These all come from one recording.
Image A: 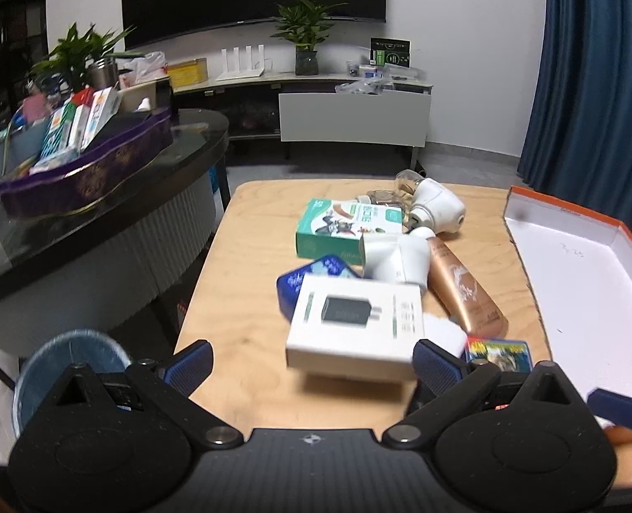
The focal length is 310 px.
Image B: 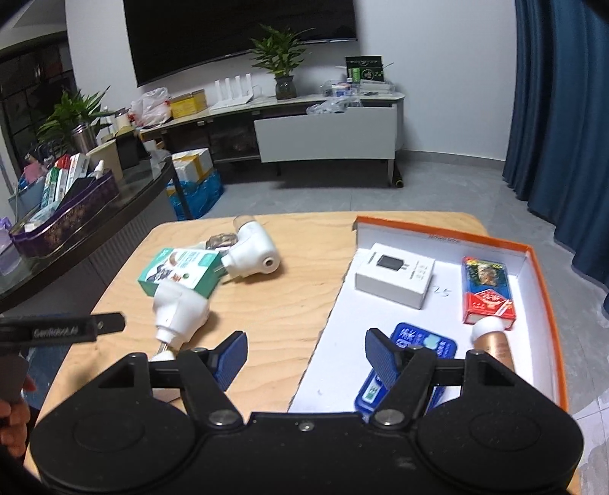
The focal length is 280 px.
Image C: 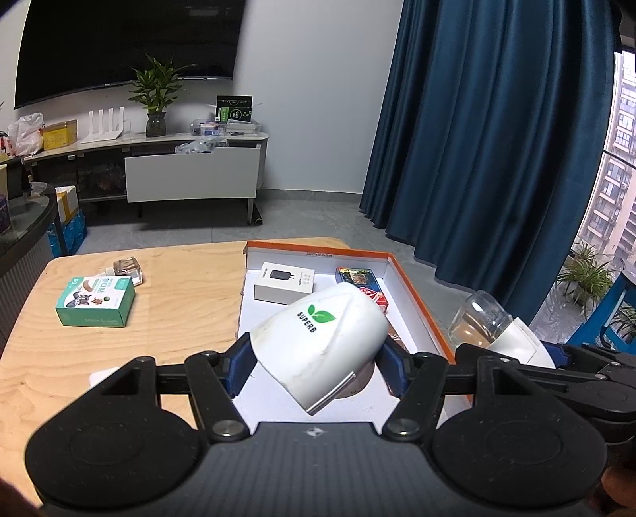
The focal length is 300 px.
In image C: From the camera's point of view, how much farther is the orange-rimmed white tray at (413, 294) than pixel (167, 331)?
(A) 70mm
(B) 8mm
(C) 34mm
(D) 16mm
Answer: A
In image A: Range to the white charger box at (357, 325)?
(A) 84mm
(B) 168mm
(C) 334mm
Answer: B
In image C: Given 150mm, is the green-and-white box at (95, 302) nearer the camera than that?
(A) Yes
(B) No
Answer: B
